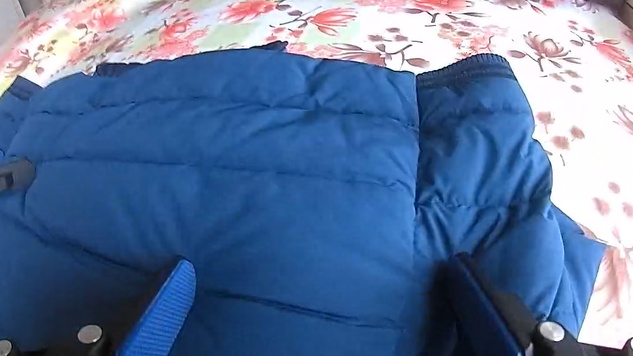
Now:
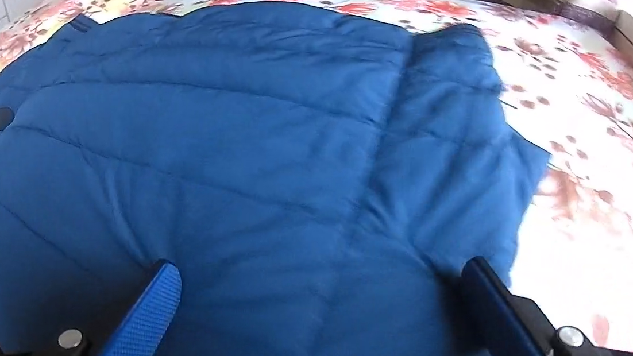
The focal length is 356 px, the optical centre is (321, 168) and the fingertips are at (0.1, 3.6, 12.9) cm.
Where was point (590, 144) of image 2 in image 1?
out of view
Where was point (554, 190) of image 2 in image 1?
[604, 278]
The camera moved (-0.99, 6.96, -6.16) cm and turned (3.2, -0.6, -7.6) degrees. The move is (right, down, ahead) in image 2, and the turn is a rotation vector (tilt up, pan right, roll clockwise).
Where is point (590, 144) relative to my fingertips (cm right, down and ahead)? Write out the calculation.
In image 1: out of view, so can't triangulate
Depth by eye ~ 22.3 cm
Right of the camera ~ 21.4 cm
Down from the camera ~ -1.8 cm
From the fingertips = (right, down, depth) - fingertips = (21.4, -1.8, 22.3) - (0.1, 3.6, 12.9) = (21.3, -5.4, 9.4) cm
If I closed now, would that point be between the fingertips? no
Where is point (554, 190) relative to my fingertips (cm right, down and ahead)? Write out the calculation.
In image 1: (604, 278)
Lens distortion: too large to triangulate
Depth by eye ~ 19.1 cm
Right of the camera ~ 14.9 cm
Down from the camera ~ 1.4 cm
From the fingertips = (right, down, depth) - fingertips = (14.9, 1.4, 19.1) - (0.1, 3.6, 12.9) = (14.8, -2.2, 6.2) cm
If I closed now, would that point be between the fingertips? no
